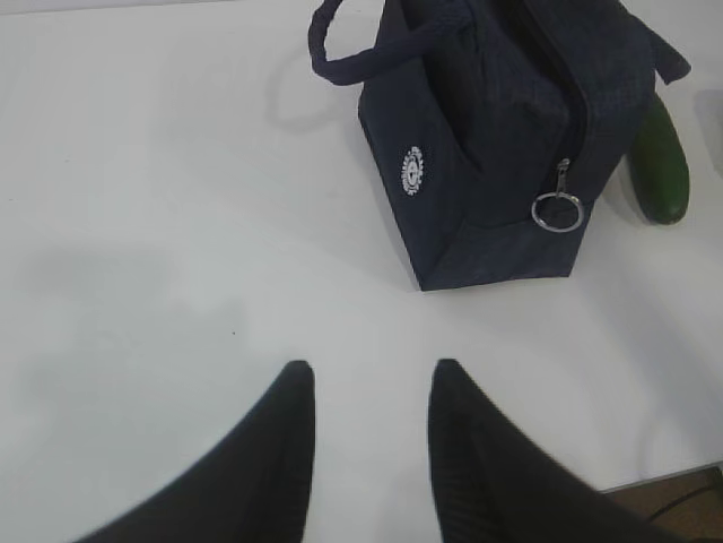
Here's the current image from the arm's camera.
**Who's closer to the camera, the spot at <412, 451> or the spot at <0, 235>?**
The spot at <412, 451>

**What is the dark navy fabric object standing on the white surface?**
It is a bag with a zipper and a handle.

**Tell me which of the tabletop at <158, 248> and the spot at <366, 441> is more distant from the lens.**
The tabletop at <158, 248>

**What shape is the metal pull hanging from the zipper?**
A round ring

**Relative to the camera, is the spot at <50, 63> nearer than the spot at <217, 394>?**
No

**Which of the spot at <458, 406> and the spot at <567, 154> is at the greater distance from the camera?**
The spot at <567, 154>

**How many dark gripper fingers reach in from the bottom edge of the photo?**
Two

